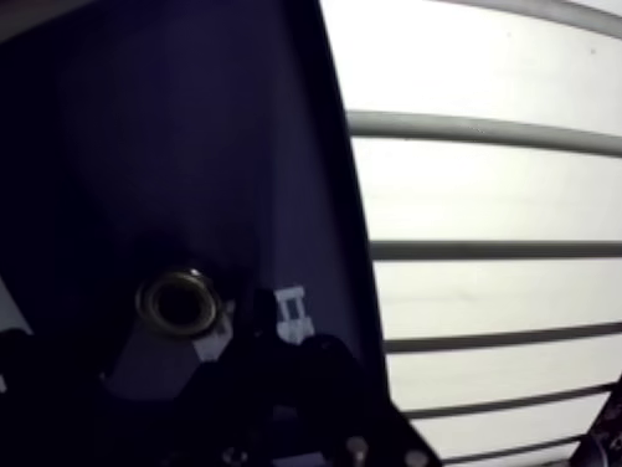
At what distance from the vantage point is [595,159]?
175 mm

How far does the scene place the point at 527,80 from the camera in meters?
0.157

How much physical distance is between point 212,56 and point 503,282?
0.151 meters

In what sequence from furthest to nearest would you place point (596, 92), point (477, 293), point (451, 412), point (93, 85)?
point (451, 412)
point (477, 293)
point (596, 92)
point (93, 85)

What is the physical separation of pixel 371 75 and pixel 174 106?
0.066 m

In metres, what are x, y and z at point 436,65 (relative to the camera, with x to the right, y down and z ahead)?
(0.044, -0.058, 0.153)

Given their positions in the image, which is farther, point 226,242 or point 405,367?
point 405,367

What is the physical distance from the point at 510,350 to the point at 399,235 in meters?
0.097

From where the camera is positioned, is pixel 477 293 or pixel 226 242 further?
pixel 477 293

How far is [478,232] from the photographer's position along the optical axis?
184 mm

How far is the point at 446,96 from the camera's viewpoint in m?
0.158

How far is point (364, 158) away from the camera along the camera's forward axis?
16.6cm

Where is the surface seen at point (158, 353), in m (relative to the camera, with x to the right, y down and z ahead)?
(-0.064, 0.051, 0.191)

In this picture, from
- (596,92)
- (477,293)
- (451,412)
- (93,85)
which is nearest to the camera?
(93,85)

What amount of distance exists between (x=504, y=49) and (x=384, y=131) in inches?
2.15

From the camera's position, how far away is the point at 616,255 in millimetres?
202

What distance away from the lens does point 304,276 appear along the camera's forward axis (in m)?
0.179

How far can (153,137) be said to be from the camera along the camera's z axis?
149 mm

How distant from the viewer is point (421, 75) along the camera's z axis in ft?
0.504

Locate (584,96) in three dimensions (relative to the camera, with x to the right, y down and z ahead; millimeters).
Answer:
(109, -54, 161)

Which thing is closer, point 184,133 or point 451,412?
point 184,133

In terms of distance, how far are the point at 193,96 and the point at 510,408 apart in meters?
0.233

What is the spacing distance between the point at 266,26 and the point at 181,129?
0.142 feet
